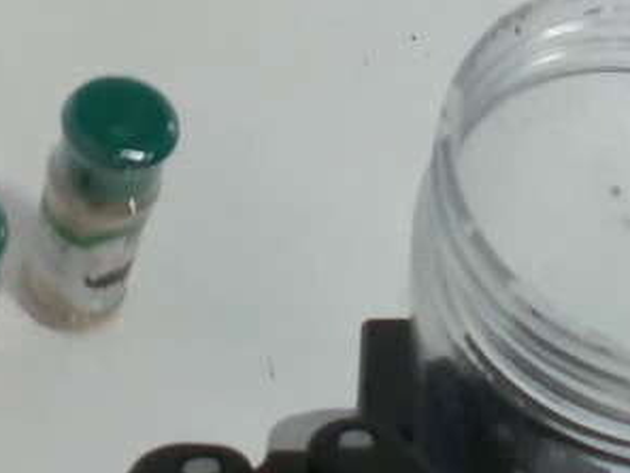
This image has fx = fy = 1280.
- Okay, how far behind the spot at pixel 98,280 does the spot at pixel 226,92 sit (cm)?
- 11 centimetres
- Estimate the camera's range to the spot at pixel 7,448. Report lengths in cm.
- 45 centimetres
- If you measured from the camera, how much farther would the spot at pixel 5,337 be than the spot at pixel 603,388 (cm)?
- 33 centimetres
- Quick check: how far is the spot at pixel 313,139 from the spot at pixel 356,359 (cm)?
- 10 centimetres
- Taking depth into account, what's the distance between the spot at pixel 226,92 and the spot at pixel 7,448 (cm)?
- 19 centimetres
